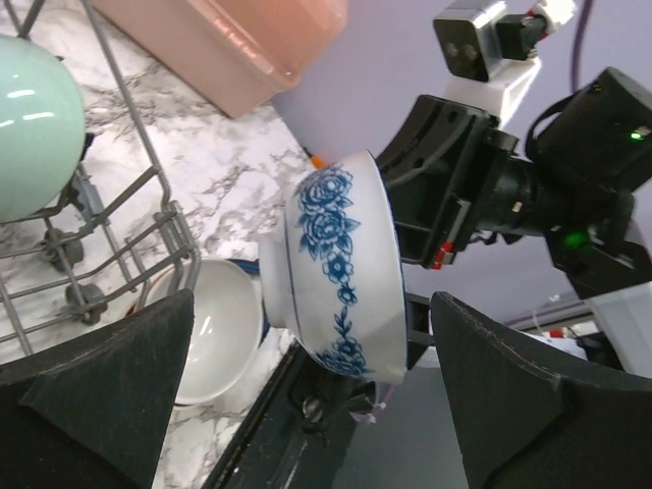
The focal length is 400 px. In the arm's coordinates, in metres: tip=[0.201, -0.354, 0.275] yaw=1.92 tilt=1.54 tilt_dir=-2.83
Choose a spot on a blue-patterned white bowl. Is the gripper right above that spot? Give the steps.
Blue-patterned white bowl: at (331, 275)
Spot straight below the gripper: (57, 419)
Offset right in the image: about 0.005 m
Offset up in the image: about 0.010 m
Image right, in the arm's axes = (cos(yaw), sin(yaw)) = (cos(1.92), sin(1.92)) = (-0.342, 0.940)
Image up, in the arm's axes = (-sin(yaw), cos(yaw)) = (-0.940, -0.342)
Move = offset right * image right + offset up * image up = 0.005 * (-0.342, 0.940) + 0.010 * (-0.940, -0.342) = (-0.011, 0.001) m
Goal = tip + move = (0.201, -0.354) + (-0.011, 0.001) = (0.190, -0.353) m
Distance to move = sqrt((-0.011)^2 + 0.001^2) = 0.011 m
Lined up (within 0.02 m)? 0.011 < 0.02, so yes
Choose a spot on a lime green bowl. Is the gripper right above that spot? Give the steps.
Lime green bowl: at (42, 104)
Spot straight below the gripper: (57, 419)
Offset right in the image: about -0.107 m
Offset up in the image: about 0.128 m
Image right, in the arm's axes = (cos(yaw), sin(yaw)) = (cos(1.92), sin(1.92)) = (-0.342, 0.940)
Image up, in the arm's axes = (-sin(yaw), cos(yaw)) = (-0.940, -0.342)
Move = offset right * image right + offset up * image up = -0.107 * (-0.342, 0.940) + 0.128 * (-0.940, -0.342) = (-0.084, -0.144) m
Goal = tip + move = (0.201, -0.354) + (-0.084, -0.144) = (0.117, -0.498) m
Distance to move = sqrt((-0.084)^2 + (-0.144)^2) = 0.167 m
Lined up (within 0.02 m)? 0.167 >= 0.02, so no
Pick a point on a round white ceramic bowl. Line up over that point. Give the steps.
Round white ceramic bowl: at (227, 331)
Spot straight below the gripper: (57, 419)
Offset right in the image: about 0.091 m
Offset up in the image: about 0.082 m
Image right, in the arm's axes = (cos(yaw), sin(yaw)) = (cos(1.92), sin(1.92)) = (-0.342, 0.940)
Image up, in the arm's axes = (-sin(yaw), cos(yaw)) = (-0.940, -0.342)
Move = offset right * image right + offset up * image up = 0.091 * (-0.342, 0.940) + 0.082 * (-0.940, -0.342) = (-0.108, 0.057) m
Goal = tip + move = (0.201, -0.354) + (-0.108, 0.057) = (0.093, -0.297) m
Distance to move = sqrt((-0.108)^2 + 0.057^2) = 0.122 m
Already lined up (within 0.02 m)? 0.122 >= 0.02, so no
